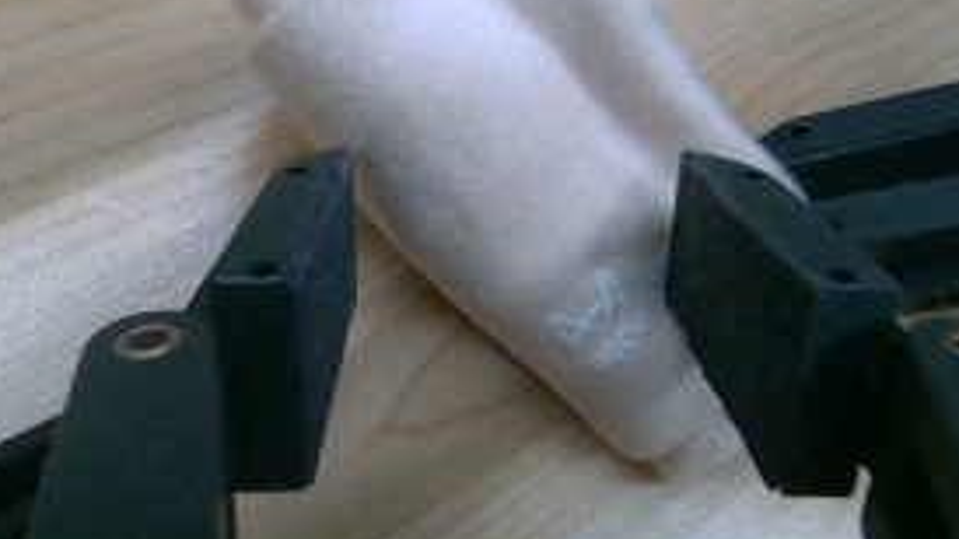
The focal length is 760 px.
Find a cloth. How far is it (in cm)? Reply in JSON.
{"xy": [463, 50], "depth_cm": 9.3}
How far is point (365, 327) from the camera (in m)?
0.118
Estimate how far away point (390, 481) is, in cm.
10.8
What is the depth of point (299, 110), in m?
0.097
